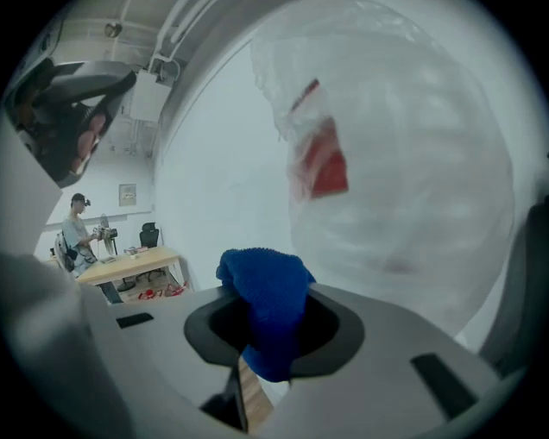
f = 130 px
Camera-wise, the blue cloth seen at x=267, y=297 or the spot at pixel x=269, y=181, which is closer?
the blue cloth seen at x=267, y=297
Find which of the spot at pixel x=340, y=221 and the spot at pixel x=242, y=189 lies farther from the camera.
the spot at pixel x=242, y=189
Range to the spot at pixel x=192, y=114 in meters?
0.796m
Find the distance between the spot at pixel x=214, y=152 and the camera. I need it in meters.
0.595m
